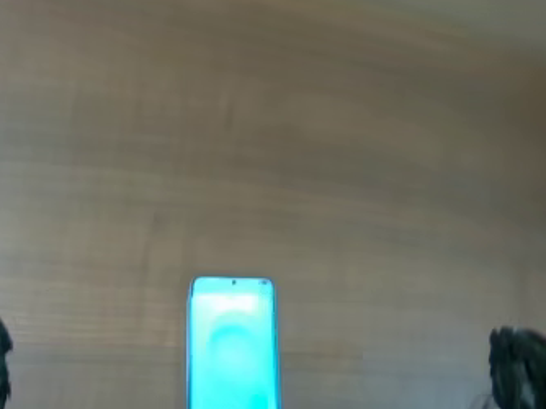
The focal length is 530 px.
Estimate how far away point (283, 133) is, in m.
0.497
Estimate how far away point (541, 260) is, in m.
0.546
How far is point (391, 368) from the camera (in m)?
0.446
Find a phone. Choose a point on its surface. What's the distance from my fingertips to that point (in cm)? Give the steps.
Where the fingertips would meet: at (254, 354), depth ≈ 9.5 cm
Phone: at (231, 328), depth ≈ 40.9 cm
Forward = object depth - fingertip depth = 40.9 - 9.5 = 31.4 cm
Right of the fingertips ≈ -2.1 cm
Down from the fingertips ≈ 9.1 cm
Distance = sqrt(forward^2 + right^2 + down^2) = sqrt(31.4^2 + (-2.1)^2 + 9.1^2) = 32.8 cm
